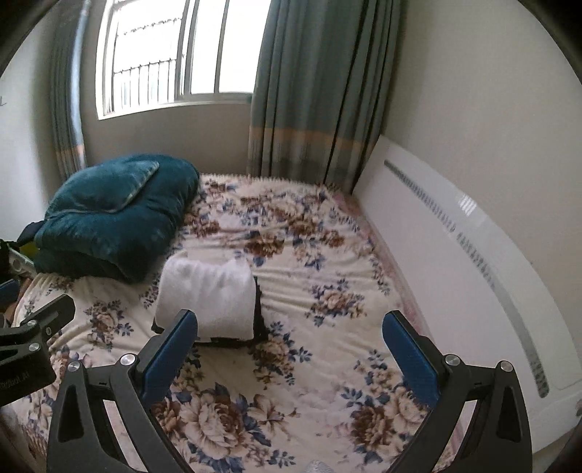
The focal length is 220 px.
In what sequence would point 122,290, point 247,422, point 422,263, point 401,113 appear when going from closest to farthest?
point 247,422, point 122,290, point 422,263, point 401,113

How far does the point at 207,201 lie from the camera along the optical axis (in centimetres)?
122.3

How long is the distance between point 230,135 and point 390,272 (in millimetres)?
1491

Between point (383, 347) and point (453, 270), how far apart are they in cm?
42.8

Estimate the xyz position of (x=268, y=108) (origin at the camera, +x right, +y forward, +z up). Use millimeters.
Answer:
(-107, 1320, 971)

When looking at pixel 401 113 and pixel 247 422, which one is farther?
pixel 401 113

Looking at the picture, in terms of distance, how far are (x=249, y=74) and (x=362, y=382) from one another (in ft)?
6.572

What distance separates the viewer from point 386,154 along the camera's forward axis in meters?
1.308

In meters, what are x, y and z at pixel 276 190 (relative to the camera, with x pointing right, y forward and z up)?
(-0.046, 1.424, 0.374)

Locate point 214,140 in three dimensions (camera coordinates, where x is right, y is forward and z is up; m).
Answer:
(-0.559, 1.568, 0.863)

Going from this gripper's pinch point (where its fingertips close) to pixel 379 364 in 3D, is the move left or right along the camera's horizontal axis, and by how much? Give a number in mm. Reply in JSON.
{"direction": "right", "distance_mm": 334}

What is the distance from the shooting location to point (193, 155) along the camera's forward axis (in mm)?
1638

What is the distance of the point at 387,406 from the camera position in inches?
20.62

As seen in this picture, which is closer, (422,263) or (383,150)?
(422,263)

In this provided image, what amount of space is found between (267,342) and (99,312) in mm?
676

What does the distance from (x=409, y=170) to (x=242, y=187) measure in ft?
3.457

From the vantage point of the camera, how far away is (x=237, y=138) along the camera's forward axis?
1575mm

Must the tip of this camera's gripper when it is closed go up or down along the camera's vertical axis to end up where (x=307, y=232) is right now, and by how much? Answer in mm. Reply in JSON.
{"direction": "up", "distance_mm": 114}

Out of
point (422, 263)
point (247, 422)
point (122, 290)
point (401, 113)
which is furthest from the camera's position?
point (401, 113)

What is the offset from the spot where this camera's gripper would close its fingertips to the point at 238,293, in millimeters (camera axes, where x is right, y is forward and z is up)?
(-121, 441, -84)

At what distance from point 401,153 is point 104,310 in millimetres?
1745

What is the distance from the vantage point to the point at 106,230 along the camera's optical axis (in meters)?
0.656

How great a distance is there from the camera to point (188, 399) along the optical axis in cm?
48.4

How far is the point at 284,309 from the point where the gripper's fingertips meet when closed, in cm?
68.7

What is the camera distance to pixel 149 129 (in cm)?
143.7

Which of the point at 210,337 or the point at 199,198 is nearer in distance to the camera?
the point at 210,337

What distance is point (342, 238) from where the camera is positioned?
113.1 cm
